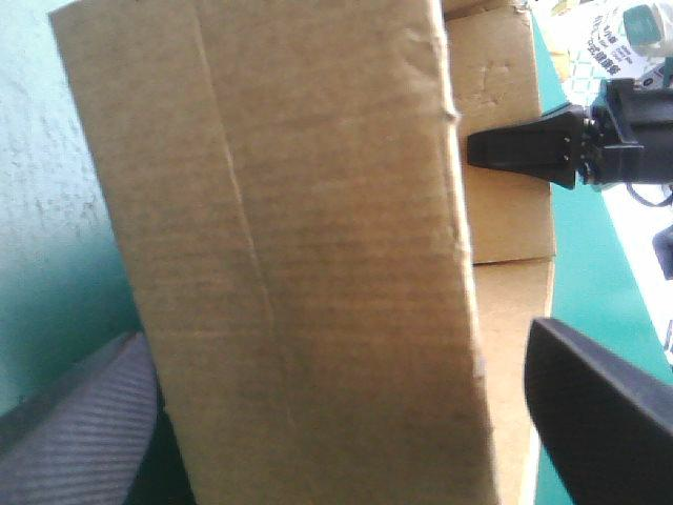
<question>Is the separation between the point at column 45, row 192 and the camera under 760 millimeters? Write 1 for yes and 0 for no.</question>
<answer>1</answer>
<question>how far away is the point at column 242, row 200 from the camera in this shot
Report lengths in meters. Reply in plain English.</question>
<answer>Seen from the camera, the point at column 242, row 200 lies at a depth of 0.104 meters.</answer>
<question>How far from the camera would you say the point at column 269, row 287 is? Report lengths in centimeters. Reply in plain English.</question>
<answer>The point at column 269, row 287 lies at roughly 10.8 centimeters from the camera.</answer>
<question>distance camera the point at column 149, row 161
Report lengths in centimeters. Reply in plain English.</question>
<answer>In this image, the depth of the point at column 149, row 161 is roughly 10.9 centimeters.</answer>
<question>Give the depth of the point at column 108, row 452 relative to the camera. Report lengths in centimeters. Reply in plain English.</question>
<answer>The point at column 108, row 452 has a depth from the camera of 9.9 centimeters.</answer>
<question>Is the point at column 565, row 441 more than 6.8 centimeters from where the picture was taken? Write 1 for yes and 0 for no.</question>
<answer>1</answer>
